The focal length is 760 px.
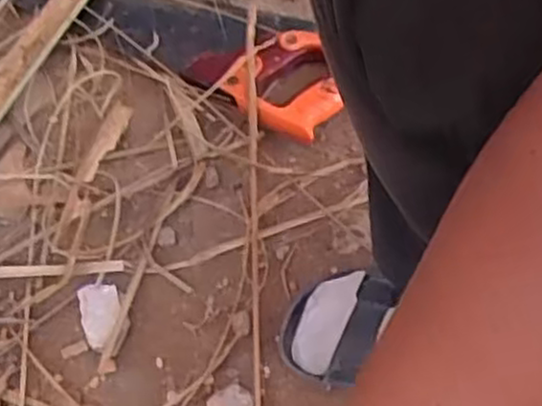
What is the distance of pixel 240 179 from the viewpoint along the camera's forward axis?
0.719 m

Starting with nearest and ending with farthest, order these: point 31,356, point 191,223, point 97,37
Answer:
point 31,356 < point 191,223 < point 97,37

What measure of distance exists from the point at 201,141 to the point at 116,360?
0.220 meters

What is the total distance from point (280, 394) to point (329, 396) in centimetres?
4.2

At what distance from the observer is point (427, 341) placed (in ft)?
0.942

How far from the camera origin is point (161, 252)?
69.0 centimetres

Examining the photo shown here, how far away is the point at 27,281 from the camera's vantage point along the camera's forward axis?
669 millimetres

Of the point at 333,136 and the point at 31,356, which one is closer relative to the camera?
the point at 31,356

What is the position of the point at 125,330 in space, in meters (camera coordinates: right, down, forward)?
(-0.127, 0.112, 0.658)

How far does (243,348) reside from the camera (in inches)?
25.71

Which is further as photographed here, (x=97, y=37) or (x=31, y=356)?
(x=97, y=37)

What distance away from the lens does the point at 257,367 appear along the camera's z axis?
649 millimetres

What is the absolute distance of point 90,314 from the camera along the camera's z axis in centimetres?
65.8

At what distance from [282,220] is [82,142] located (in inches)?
8.52

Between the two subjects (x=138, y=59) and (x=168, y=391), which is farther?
(x=138, y=59)

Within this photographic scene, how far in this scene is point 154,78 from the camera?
0.774 m

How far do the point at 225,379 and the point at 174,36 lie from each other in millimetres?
354

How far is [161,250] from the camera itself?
691 mm

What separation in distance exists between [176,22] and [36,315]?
0.334 metres

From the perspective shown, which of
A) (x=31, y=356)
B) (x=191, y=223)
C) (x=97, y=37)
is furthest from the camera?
(x=97, y=37)

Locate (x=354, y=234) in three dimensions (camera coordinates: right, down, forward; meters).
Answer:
(0.076, 0.028, 0.691)

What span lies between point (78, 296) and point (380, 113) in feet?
1.303

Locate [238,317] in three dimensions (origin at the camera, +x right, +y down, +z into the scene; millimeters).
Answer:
(-28, 100, 660)
